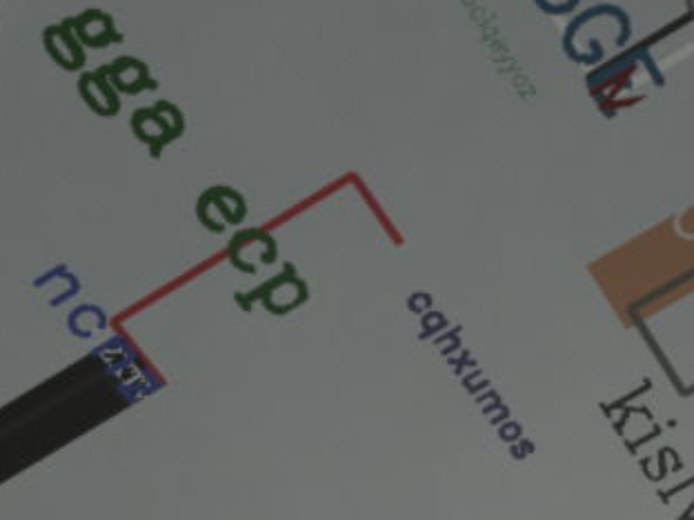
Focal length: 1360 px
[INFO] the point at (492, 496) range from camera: 14.2 cm
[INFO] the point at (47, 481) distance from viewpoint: 14.3 cm
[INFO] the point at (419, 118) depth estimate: 12.7 cm
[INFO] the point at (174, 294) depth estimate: 13.5 cm
